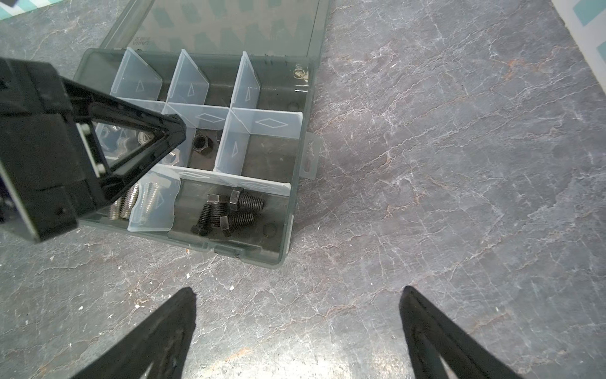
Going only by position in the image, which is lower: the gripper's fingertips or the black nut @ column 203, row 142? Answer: The gripper's fingertips.
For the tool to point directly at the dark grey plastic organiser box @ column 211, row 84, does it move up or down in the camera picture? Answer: Up.
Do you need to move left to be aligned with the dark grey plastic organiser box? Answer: Yes.
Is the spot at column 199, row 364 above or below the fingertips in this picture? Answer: Below.
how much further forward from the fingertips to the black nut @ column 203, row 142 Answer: 19.9 centimeters.
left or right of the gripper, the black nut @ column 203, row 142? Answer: Left.
